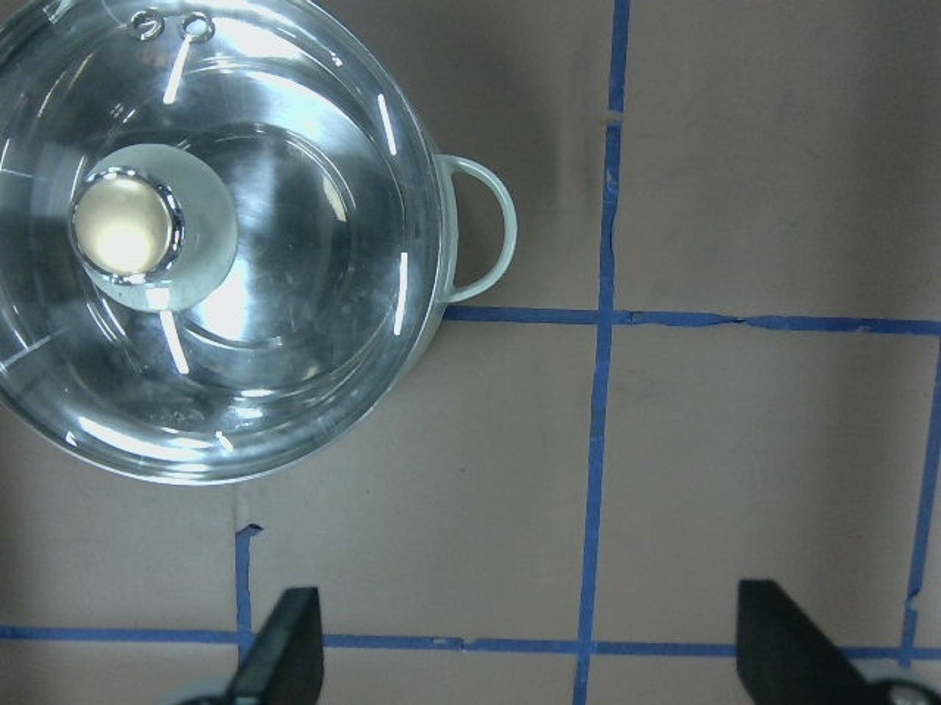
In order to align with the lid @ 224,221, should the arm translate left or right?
left
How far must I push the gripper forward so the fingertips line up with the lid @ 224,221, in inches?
5.4 in
